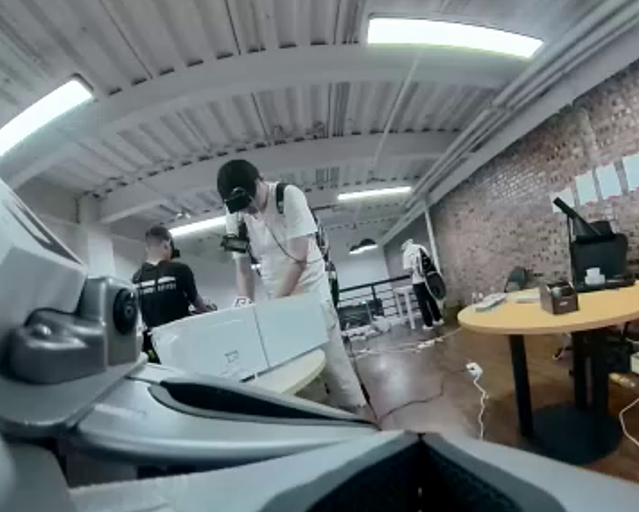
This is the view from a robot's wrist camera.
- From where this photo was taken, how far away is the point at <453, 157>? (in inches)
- 143.5 in
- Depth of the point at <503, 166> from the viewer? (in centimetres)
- 300.8 cm
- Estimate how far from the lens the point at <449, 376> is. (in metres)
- 2.137 m
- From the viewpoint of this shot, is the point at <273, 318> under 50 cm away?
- No
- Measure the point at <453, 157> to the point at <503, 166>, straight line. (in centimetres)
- 81.7 cm
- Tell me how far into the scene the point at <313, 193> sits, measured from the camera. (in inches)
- 220.8 in
